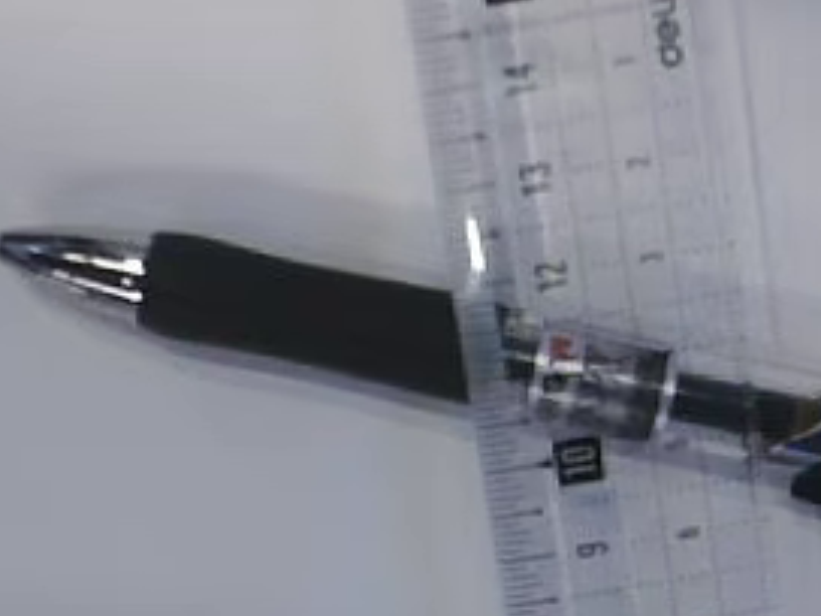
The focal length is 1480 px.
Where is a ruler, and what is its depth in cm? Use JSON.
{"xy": [575, 113], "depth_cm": 15.8}
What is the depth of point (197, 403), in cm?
16.6
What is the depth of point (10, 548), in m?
0.169
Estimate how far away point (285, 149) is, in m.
0.162
